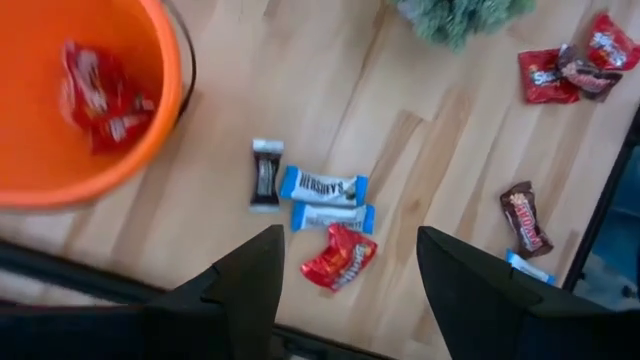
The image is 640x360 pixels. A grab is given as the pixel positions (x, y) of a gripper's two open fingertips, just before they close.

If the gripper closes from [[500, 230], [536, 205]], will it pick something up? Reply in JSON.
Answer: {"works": true}

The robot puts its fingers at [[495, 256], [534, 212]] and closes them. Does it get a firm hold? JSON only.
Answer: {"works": true}

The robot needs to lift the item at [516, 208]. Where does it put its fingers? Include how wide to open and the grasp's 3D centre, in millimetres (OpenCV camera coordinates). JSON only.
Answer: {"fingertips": [[506, 236], [540, 220]], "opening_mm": 54, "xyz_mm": [256, 58, 411]}

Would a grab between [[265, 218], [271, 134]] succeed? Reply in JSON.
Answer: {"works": true}

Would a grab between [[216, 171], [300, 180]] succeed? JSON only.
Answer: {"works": false, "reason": "blocked"}

